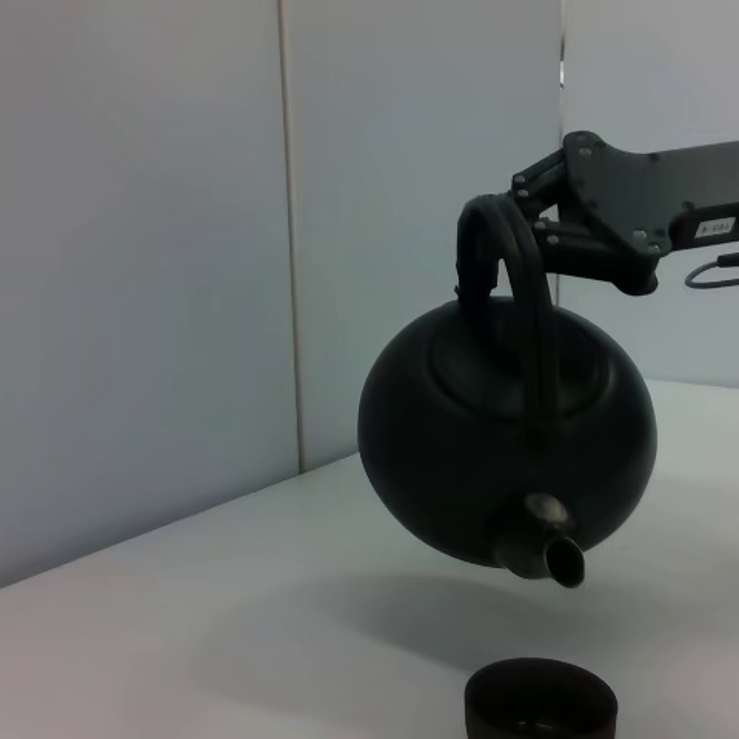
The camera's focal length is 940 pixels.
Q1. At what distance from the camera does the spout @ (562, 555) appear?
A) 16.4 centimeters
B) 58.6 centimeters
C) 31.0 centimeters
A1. C) 31.0 centimeters

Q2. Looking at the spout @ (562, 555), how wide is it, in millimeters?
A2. 12 millimeters

